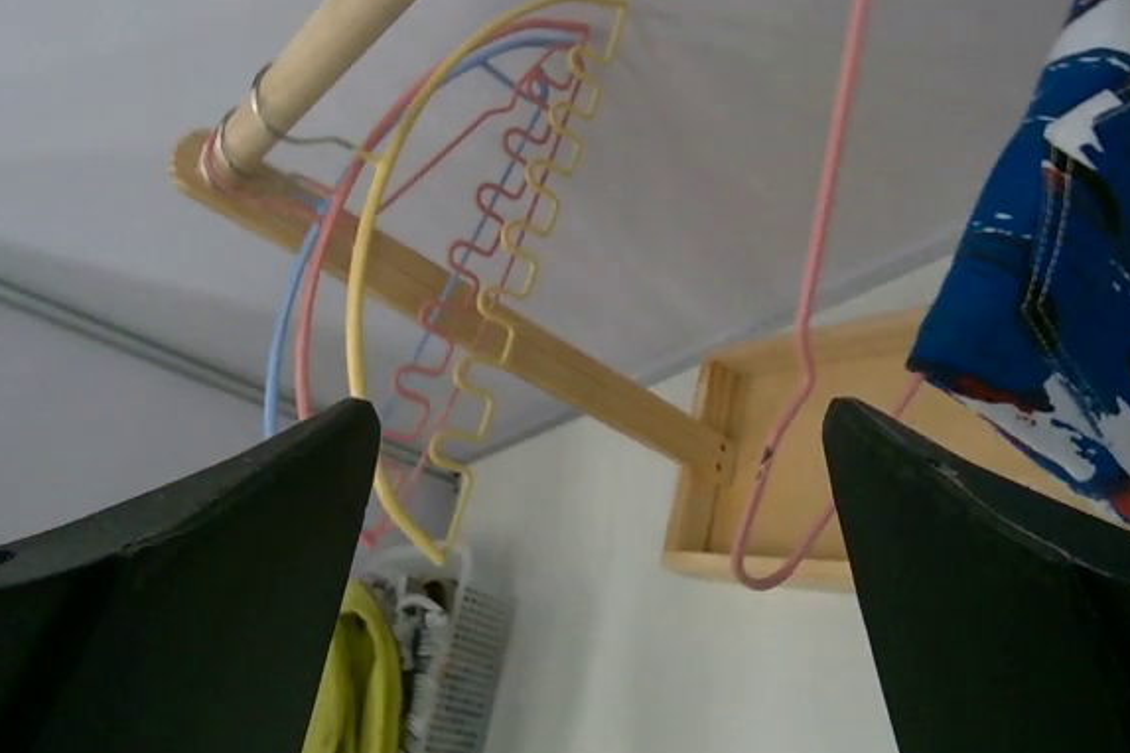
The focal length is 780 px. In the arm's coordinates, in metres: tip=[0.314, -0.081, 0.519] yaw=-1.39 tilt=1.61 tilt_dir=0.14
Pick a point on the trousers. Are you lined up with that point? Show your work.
Trousers: pixel (1111, 294)
Going straight down, the gripper lands: below the image
Gap right in the image ≈ 0.073 m
Gap up in the image ≈ 0.112 m
Image right, in the arm's axes = (cos(yaw), sin(yaw)) = (cos(-1.39), sin(-1.39)) = (0.180, -0.984)
Image up, in the arm's axes = (-sin(yaw), cos(yaw)) = (0.984, 0.180)
Move = gap right · image right + gap up · image up = 0.073 · (0.180, -0.984) + 0.112 · (0.984, 0.180) = (0.123, -0.052) m
Target = tip + move = (0.314, -0.081) + (0.123, -0.052) = (0.437, -0.133) m
Distance to move = √(0.123² + (-0.052)²) = 0.134 m
Lined up (within 0.02 m)? 0.134 ≥ 0.02, so no
